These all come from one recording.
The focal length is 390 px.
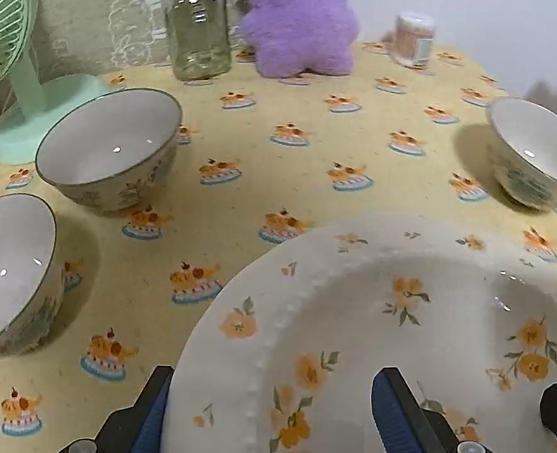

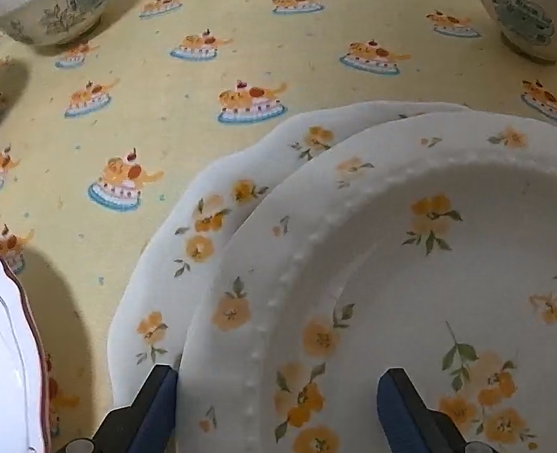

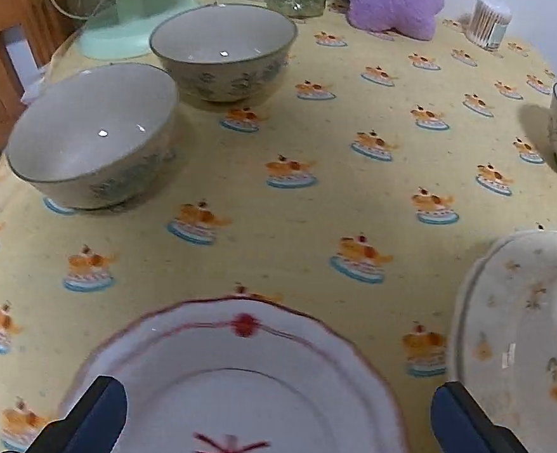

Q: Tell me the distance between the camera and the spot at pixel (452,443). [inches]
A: around 3.4 inches
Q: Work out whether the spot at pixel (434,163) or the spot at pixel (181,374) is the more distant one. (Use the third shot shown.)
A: the spot at pixel (434,163)
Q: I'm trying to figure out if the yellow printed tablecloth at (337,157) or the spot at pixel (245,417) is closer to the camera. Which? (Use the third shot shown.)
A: the spot at pixel (245,417)
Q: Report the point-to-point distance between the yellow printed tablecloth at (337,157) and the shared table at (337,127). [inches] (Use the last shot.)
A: around 1.6 inches
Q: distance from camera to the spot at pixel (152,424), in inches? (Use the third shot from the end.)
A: around 3.5 inches
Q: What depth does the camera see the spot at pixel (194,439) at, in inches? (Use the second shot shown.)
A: around 3.6 inches
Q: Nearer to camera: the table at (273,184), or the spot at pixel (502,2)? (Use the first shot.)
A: the table at (273,184)
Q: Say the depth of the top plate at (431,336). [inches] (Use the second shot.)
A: around 4.9 inches
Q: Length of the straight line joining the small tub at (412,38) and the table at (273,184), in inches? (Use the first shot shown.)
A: around 12.0 inches
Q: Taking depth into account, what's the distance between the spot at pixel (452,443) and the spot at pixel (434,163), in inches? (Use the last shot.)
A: around 10.8 inches
